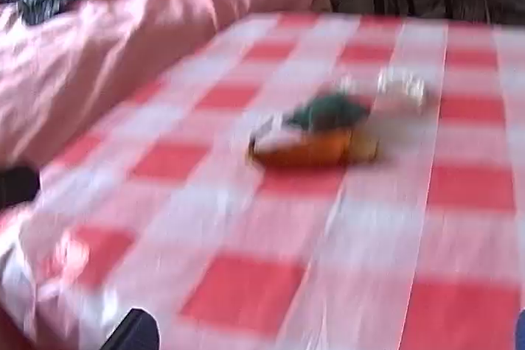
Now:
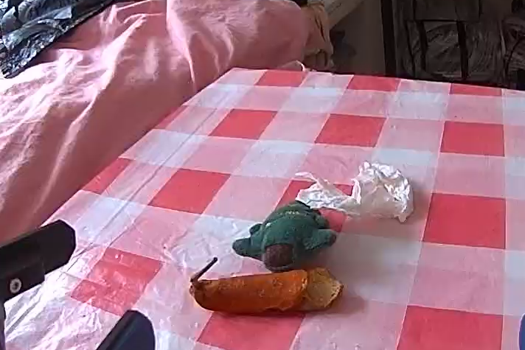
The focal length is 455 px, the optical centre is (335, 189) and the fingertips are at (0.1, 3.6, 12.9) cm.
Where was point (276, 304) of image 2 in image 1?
[323, 159]
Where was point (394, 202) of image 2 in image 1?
[412, 94]
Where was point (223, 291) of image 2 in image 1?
[275, 152]
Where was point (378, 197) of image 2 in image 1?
[399, 90]
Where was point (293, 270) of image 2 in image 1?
[337, 129]
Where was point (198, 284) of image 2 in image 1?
[249, 151]
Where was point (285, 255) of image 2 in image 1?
[329, 123]
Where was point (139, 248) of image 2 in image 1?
[187, 140]
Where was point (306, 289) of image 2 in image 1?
[348, 144]
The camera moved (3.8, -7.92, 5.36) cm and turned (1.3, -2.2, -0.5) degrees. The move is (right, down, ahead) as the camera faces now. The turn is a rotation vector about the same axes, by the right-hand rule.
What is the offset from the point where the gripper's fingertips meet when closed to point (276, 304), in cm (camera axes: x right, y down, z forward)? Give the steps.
Match in image 1: (323, 159)
Lens distortion: small
Corrected for the turn = (323, 159) rotated by (-1.3, 2.2, 0.5) degrees = (341, 169)
Disparity in y = 169 - 304 = -135 px
Pixels from centre = 169 - 189 = -20 px
Depth = (focal length · move down - pixels from centre · move ahead) / disparity = (455 · (-7.92) - (-20) · 5.36) / (-135) = (-3603.6 - (-107.2)) / (-135) = -3496.4 / (-135) = 25.9 cm
Right of the camera ≈ -3.4 cm
Down from the camera ≈ 6.7 cm
Offset = (right, down, depth) - fingertips = (-3.4, 6.7, 25.9) - (0.1, 3.6, 12.9) = (-3.5, 3.1, 13.0) cm
Would closing now pinch that exact spot? no
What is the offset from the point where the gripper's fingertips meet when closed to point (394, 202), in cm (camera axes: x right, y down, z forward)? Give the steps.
Match in image 1: (412, 94)
Lens distortion: small
Corrected for the turn = (412, 94) rotated by (-1.3, 2.2, 0.5) degrees = (430, 105)
Disparity in y = 105 - 202 = -97 px
Pixels from centre = 105 - 189 = -84 px
Depth = (focal length · move down - pixels from centre · move ahead) / disparity = (455 · (-7.92) - (-84) · 5.36) / (-97) = (-3603.6 - (-450.24)) / (-97) = -3153.36 / (-97) = 32.5 cm
Right of the camera = (x - centre x) · depth / focal length = (394 - 335) · 32.5 / 455 = 4.2 cm
Down from the camera = (y - centre y) · depth / focal length = (202 - 189) · 32.5 / 455 = 0.9 cm
Offset = (right, down, depth) - fingertips = (4.2, 0.9, 32.5) - (0.1, 3.6, 12.9) = (4.1, -2.7, 19.6) cm
Would closing now pinch that exact spot? no
